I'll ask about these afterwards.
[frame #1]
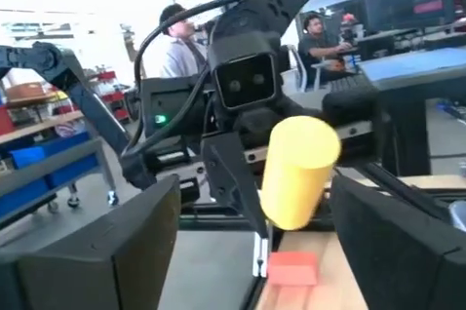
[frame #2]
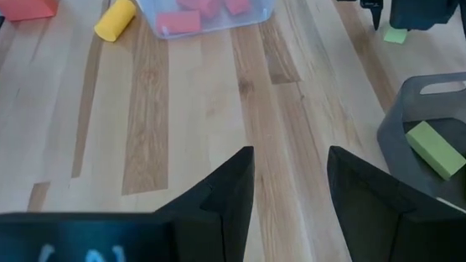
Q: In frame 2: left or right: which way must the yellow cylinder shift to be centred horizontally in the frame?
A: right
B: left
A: A
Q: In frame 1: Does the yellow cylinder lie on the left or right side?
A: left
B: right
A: B
